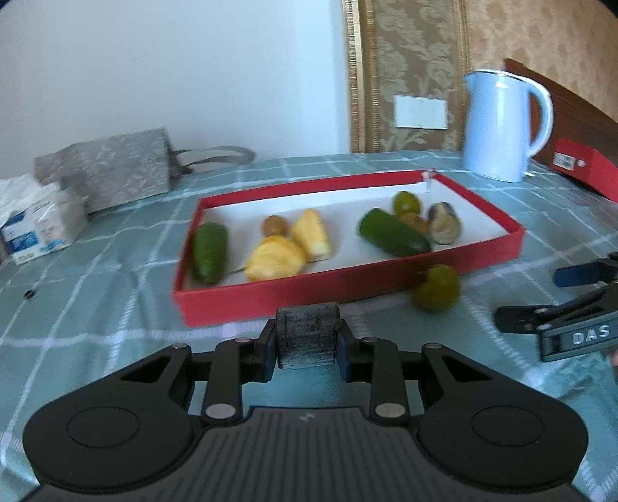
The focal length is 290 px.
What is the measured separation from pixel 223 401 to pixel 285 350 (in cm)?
7.2

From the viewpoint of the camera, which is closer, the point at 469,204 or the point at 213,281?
the point at 213,281

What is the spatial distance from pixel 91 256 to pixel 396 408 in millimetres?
378

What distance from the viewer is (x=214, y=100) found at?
0.659 m

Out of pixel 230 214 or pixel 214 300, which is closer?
pixel 214 300

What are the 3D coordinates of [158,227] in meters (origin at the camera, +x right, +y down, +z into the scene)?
(-0.197, -0.040, 0.349)

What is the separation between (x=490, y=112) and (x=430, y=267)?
476 mm

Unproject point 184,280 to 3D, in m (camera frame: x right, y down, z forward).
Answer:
(-0.093, 0.018, 0.205)

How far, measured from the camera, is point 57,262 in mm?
285

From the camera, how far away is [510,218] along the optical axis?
0.803ft

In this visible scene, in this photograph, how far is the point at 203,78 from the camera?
2.038ft

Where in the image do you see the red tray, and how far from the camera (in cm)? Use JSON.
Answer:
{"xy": [348, 280], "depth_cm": 19.5}

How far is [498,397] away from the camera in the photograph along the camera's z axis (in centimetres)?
5.6

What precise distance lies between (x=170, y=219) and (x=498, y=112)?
0.629 m

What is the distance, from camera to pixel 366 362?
9.6cm

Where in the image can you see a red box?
(583, 168)

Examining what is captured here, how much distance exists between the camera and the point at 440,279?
183mm

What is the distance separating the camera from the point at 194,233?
10.47 inches

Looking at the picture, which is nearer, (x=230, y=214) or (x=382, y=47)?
(x=230, y=214)
